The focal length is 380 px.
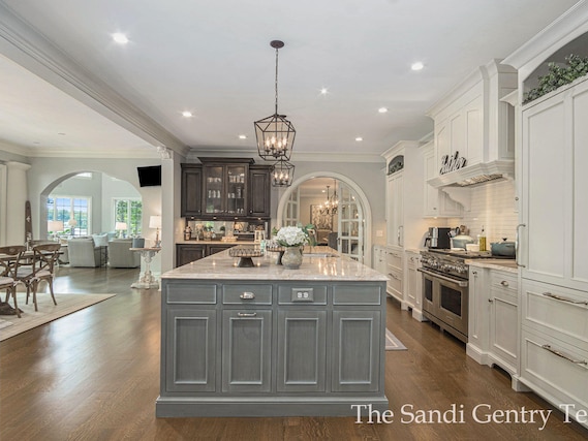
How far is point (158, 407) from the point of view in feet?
8.30

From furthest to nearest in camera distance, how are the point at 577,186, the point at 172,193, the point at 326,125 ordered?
the point at 172,193, the point at 326,125, the point at 577,186

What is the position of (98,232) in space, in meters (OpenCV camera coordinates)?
(-7.03, 0.45, 13.91)

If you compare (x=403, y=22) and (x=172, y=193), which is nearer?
(x=403, y=22)

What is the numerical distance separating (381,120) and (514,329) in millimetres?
3246

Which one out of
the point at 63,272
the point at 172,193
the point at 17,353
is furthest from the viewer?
the point at 63,272

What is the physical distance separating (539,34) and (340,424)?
117 inches

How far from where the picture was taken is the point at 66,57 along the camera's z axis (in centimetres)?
345

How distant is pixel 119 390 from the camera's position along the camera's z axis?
2.92 metres

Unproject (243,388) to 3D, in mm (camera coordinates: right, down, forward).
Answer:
(-338, 1130, 2559)

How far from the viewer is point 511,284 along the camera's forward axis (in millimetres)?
3096

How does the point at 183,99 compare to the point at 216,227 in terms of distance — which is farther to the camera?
the point at 216,227

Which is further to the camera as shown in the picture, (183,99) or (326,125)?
(326,125)

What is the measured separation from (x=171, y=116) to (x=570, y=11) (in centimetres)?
454

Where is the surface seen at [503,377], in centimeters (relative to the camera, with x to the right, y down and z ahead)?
(181, 135, 322)

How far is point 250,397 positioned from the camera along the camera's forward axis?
2.55 m

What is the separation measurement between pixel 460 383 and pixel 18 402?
3.33 m

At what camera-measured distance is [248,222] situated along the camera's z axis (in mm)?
7764

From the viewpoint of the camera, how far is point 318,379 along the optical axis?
8.38 feet

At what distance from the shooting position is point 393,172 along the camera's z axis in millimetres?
6313

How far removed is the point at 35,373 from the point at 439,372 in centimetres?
346

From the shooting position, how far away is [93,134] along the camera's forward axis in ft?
22.2

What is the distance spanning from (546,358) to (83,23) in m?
4.13
